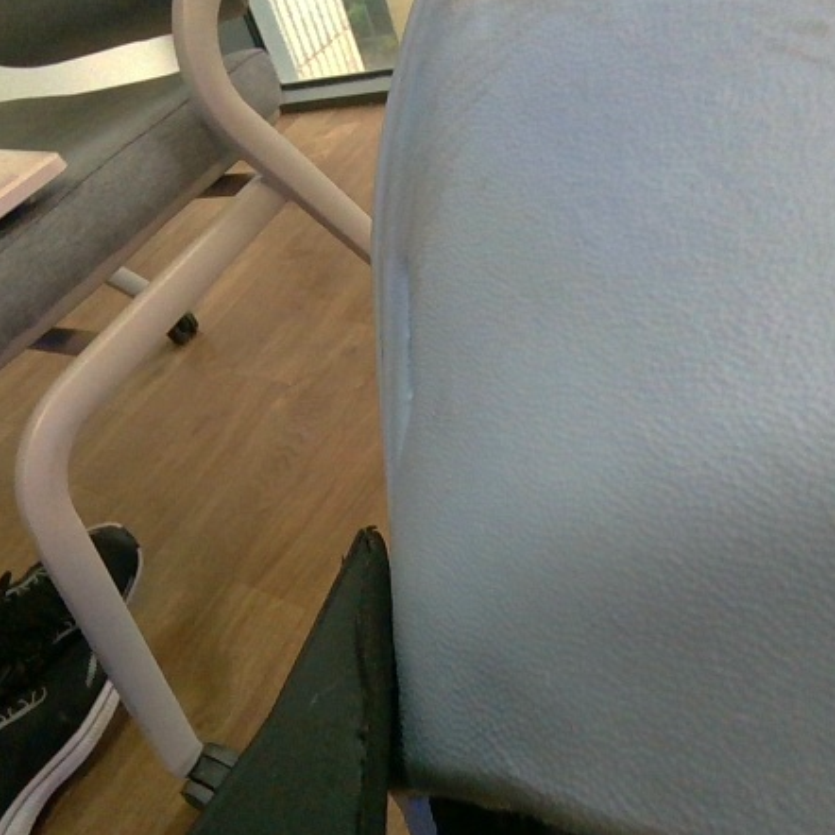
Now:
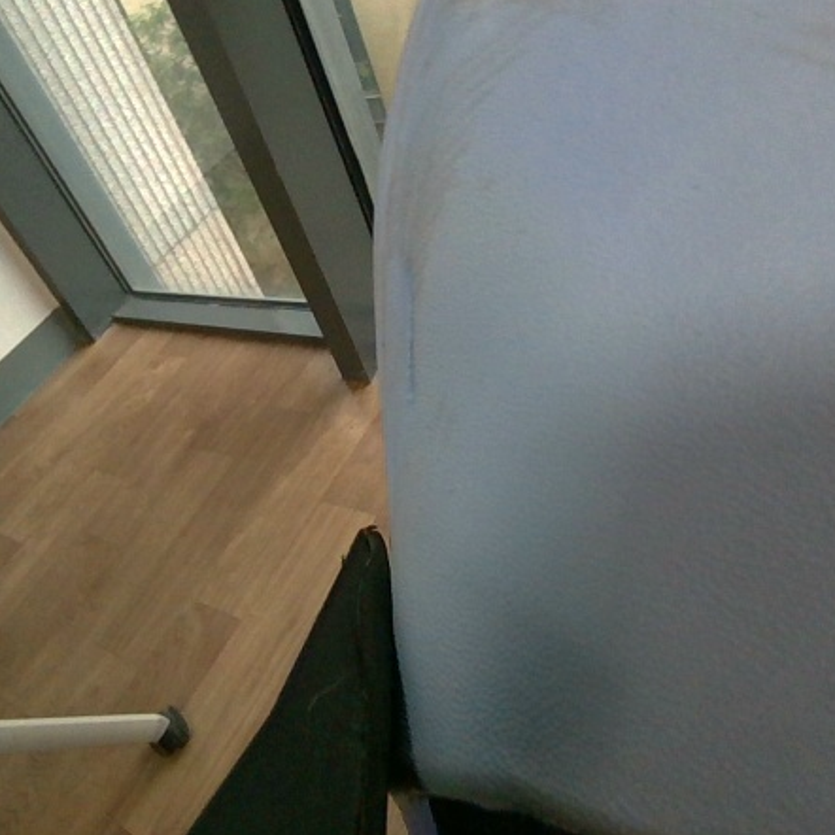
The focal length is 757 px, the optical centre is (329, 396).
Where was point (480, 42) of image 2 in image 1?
on the gripper
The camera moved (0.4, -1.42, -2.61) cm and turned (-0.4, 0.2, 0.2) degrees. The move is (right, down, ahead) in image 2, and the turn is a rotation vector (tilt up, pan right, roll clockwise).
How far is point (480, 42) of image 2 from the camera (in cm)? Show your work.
Same point in image 1: it moves with the camera, so can't triangulate
Depth ≈ 8.0 cm
